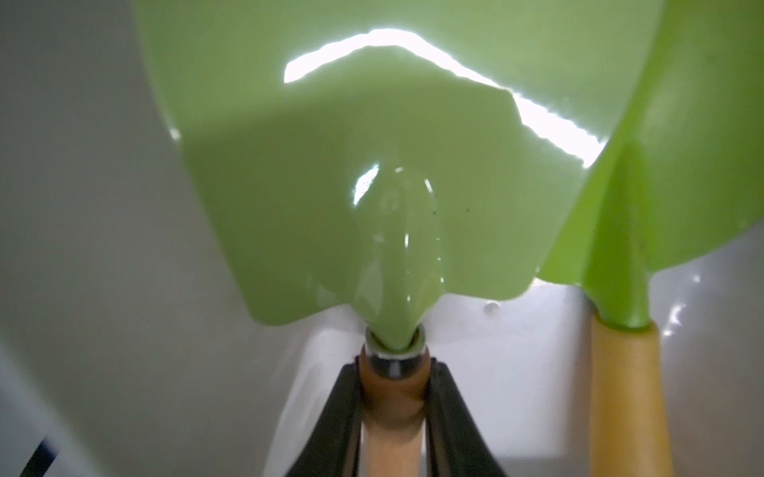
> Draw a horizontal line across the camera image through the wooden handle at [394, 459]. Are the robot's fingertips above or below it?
In the camera image, the robot's fingertips are above the wooden handle at [394, 459].
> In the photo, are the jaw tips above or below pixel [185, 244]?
In the photo, the jaw tips are below pixel [185, 244].
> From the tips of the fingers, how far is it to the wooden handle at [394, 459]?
About 2.1 cm from the wooden handle at [394, 459].
